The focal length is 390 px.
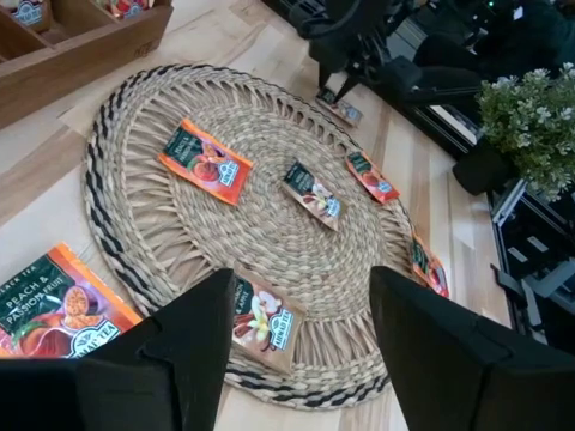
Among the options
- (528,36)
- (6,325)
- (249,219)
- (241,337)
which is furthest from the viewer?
(528,36)

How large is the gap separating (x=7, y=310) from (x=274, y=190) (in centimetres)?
23.3

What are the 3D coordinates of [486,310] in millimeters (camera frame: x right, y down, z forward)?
(244, 117, 484)

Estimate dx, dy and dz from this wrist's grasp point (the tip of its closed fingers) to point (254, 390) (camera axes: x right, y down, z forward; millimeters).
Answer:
(-27, 94, 140)

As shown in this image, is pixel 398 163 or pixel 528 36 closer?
pixel 398 163

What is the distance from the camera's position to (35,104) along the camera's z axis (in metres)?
0.272

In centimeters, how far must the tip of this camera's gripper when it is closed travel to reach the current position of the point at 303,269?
22.7

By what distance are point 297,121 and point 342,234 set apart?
0.513 feet

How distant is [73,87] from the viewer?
0.997 feet

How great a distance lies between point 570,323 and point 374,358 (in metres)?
1.711

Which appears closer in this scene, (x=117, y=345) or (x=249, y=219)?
(x=117, y=345)

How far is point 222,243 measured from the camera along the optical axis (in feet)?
0.988

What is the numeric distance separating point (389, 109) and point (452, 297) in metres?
0.353

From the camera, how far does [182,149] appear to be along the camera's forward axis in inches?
12.86

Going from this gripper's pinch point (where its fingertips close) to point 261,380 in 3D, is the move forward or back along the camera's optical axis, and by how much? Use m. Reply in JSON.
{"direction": "forward", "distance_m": 0.147}

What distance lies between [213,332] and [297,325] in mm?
222

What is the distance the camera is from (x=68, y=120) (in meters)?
0.289

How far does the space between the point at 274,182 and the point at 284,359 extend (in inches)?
6.75

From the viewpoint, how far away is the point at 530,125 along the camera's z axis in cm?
54.6

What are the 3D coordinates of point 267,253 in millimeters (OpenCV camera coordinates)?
(-17, 31, 322)

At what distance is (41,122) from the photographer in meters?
0.274

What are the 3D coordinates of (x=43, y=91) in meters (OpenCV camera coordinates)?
(-0.177, -0.090, 0.272)

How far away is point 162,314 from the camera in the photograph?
7.5 cm

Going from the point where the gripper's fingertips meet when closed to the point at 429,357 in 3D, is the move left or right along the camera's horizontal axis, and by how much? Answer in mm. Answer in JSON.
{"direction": "right", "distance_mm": 22}

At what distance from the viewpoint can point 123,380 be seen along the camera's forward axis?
0.043 metres

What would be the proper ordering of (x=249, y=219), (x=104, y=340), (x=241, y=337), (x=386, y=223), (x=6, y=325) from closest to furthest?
(x=6, y=325) < (x=104, y=340) < (x=241, y=337) < (x=249, y=219) < (x=386, y=223)

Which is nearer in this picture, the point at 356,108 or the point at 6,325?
the point at 6,325
